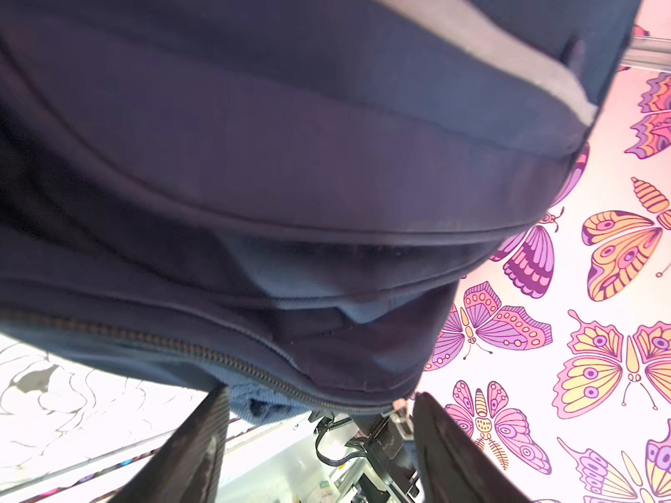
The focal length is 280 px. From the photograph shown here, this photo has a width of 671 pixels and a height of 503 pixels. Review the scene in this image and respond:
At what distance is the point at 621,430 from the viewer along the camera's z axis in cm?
55.6

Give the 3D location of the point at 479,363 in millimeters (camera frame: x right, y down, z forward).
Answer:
(332, 243, 683)

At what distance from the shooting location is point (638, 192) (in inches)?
23.08

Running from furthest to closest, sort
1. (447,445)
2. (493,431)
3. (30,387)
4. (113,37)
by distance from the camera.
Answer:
(493,431) > (30,387) > (447,445) > (113,37)

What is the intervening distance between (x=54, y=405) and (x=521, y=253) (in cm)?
77.8

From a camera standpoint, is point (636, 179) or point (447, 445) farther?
point (636, 179)

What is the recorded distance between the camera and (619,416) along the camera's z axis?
56.0 centimetres

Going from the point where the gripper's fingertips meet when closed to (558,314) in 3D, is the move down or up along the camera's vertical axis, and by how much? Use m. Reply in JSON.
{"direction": "down", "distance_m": 0.073}

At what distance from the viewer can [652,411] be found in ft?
1.77

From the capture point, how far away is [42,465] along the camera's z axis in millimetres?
150

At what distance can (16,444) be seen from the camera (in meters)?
0.13

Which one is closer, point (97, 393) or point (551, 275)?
point (97, 393)

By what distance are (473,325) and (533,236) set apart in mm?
232

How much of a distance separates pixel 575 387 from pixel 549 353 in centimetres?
6.5

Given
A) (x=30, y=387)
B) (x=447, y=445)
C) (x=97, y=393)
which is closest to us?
(x=447, y=445)

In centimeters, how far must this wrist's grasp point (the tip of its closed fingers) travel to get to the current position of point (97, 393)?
14.2

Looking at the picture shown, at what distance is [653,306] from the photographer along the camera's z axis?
1.826 feet

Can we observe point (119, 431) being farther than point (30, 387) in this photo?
Yes

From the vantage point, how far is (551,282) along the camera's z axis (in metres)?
0.64

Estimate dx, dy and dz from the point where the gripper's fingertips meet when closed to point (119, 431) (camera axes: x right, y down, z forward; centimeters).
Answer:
(-13.5, 6.2, 8.3)

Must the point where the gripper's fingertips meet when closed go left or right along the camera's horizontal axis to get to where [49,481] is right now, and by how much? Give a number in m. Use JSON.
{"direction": "left", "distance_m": 0.163}

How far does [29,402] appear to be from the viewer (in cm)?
12.8

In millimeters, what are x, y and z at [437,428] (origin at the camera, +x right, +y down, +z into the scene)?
(29, 47, 83)

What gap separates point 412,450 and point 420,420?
378 millimetres

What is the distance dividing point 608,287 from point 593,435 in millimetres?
263

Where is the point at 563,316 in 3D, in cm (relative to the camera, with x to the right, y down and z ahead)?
(46.9, 12.5, 61.7)

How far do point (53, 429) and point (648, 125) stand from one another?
0.94 m
